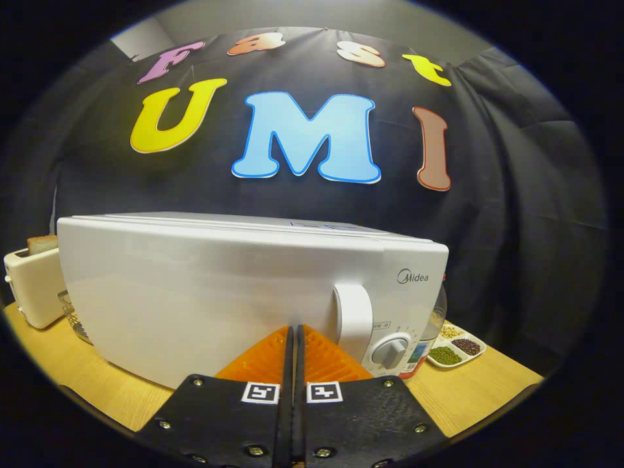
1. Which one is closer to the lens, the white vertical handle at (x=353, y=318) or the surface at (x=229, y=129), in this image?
That's the white vertical handle at (x=353, y=318).
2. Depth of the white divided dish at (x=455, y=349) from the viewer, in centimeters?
27.4 cm or so.
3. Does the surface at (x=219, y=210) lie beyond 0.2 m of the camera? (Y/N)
Y
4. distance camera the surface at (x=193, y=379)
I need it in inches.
It's about 2.2 in away.
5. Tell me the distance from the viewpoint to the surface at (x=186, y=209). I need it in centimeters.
I'd estimate 45.2 cm.
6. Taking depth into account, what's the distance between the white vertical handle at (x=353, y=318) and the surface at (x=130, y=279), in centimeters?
Around 16.2 cm, point to point.
